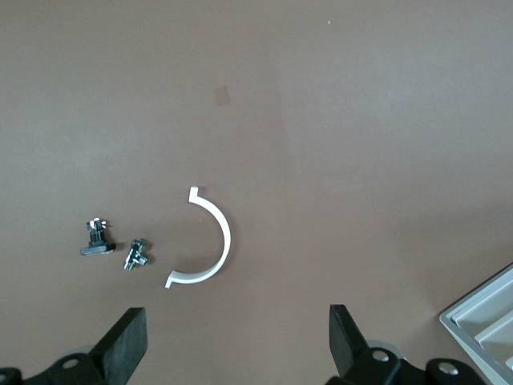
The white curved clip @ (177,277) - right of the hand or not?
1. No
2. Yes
1. No
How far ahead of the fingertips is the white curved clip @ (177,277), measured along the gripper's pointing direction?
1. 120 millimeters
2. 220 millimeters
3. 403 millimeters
3. 403 millimeters
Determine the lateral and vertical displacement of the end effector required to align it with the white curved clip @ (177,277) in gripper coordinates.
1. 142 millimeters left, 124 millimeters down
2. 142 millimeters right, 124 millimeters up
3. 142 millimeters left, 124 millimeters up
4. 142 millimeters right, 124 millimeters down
1. 142 millimeters left, 124 millimeters down
